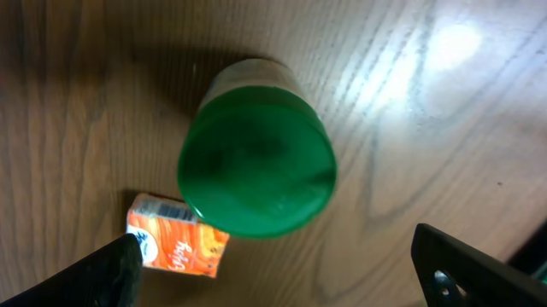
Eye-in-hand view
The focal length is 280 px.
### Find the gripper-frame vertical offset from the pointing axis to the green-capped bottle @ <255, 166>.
Up: 2.3 cm.

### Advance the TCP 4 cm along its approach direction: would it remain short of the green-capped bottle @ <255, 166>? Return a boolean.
False

